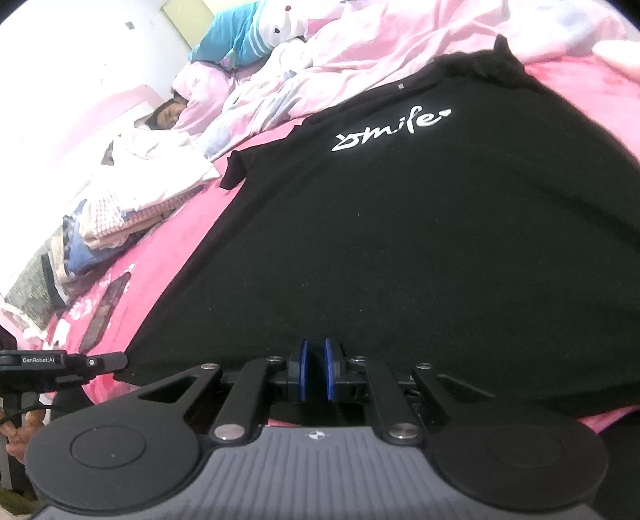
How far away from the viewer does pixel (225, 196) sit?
about 47.7 cm
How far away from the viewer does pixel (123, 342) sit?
about 31.2 cm
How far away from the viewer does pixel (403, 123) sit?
about 33.5 cm
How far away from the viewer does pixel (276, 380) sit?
about 9.4 cm
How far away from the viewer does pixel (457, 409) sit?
about 6.3 cm
